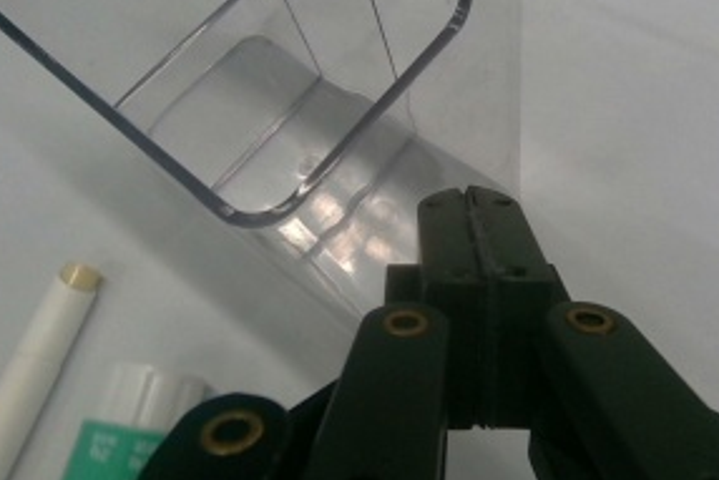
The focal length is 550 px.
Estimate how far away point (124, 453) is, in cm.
12.3
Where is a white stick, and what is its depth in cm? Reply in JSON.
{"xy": [8, 413], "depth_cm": 15.2}
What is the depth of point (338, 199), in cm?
16.9
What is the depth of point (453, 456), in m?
0.130
